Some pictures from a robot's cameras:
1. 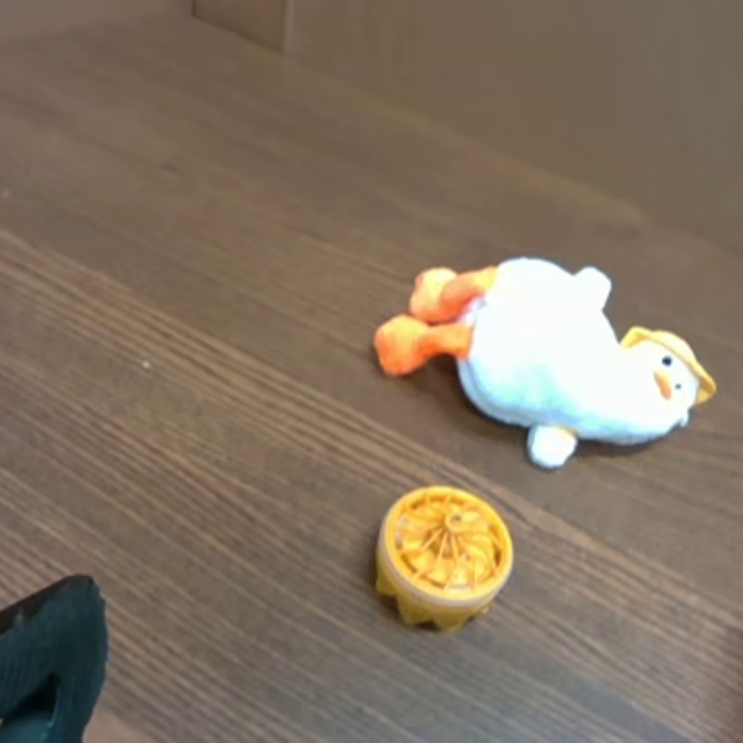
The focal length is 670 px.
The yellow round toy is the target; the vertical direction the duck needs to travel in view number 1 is down.
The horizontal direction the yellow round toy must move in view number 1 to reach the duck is right.
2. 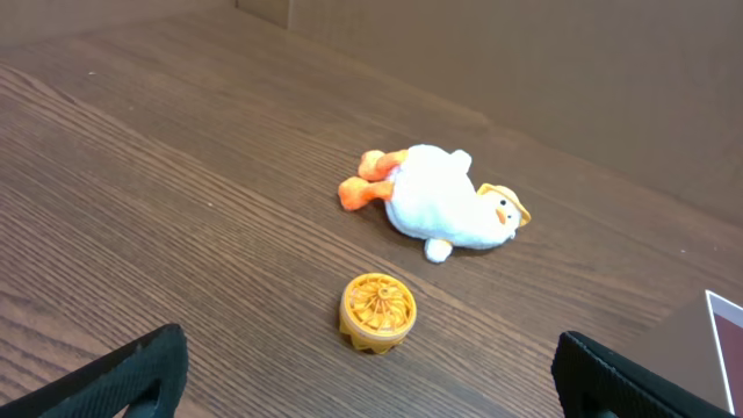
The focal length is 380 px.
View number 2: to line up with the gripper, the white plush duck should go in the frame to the left.
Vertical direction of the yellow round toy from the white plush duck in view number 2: down
